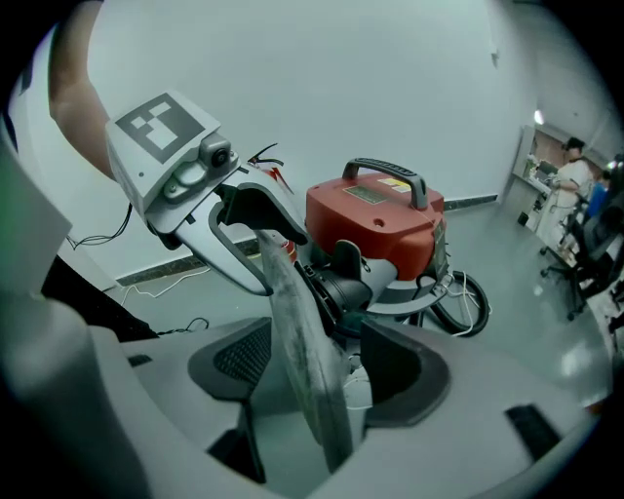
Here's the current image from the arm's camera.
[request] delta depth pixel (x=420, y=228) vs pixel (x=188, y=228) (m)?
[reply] 0.053
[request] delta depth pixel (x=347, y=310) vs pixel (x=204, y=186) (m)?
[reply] 0.041
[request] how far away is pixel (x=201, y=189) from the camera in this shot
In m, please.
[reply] 0.101
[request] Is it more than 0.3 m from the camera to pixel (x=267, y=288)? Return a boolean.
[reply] false
